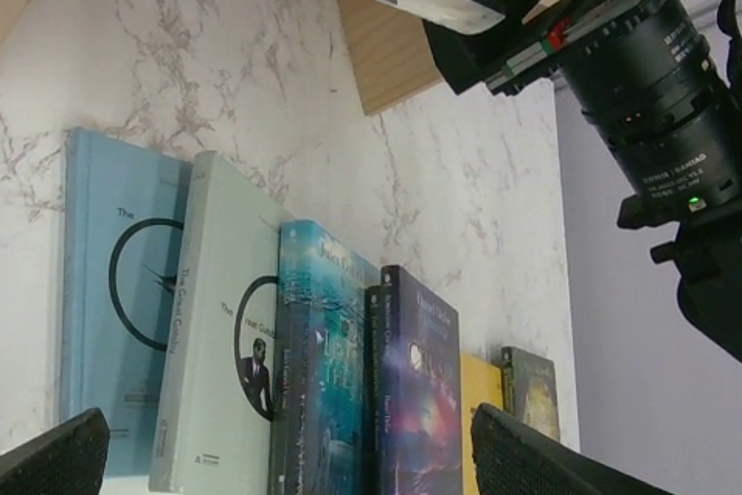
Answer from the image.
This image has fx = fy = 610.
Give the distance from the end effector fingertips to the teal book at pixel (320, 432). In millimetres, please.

The gap is 277 mm.

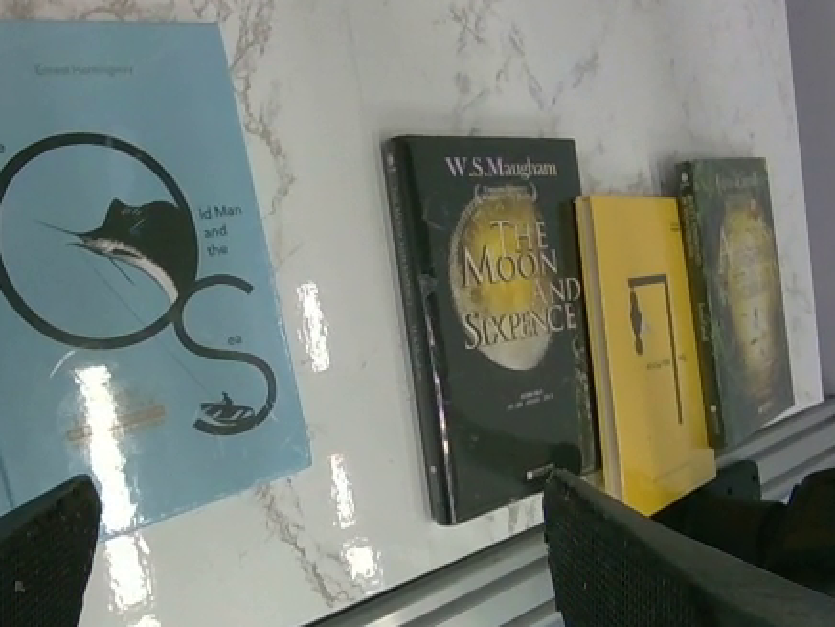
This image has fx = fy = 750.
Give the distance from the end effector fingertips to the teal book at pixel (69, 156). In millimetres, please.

The gap is 223 mm.

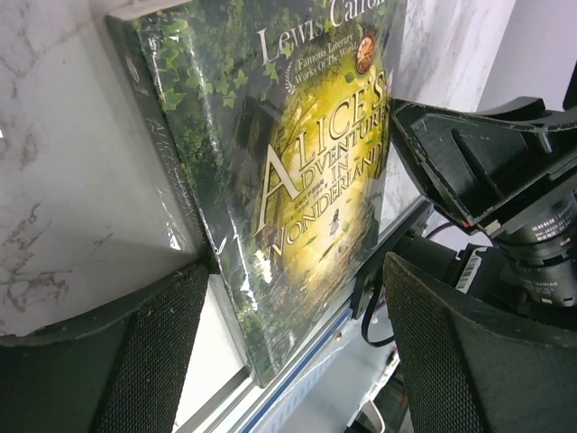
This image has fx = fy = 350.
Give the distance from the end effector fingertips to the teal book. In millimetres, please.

The gap is 68 mm.

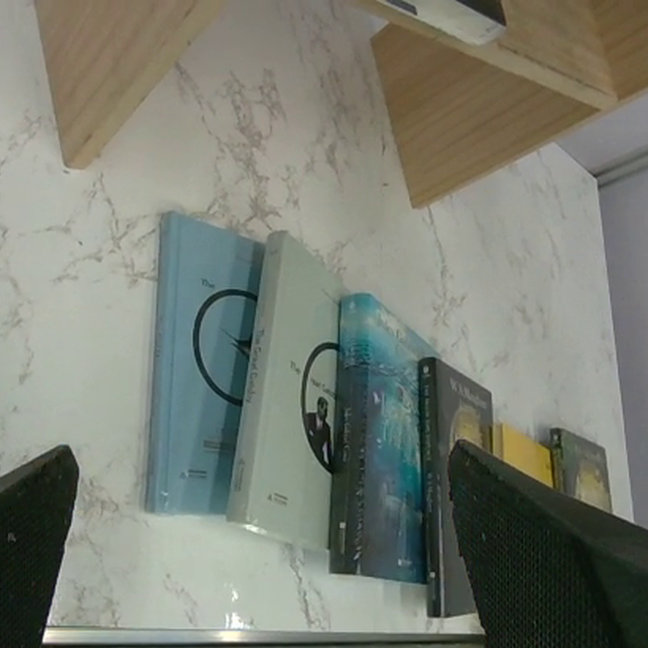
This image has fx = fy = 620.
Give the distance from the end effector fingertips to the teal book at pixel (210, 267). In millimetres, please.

The gap is 332 mm.

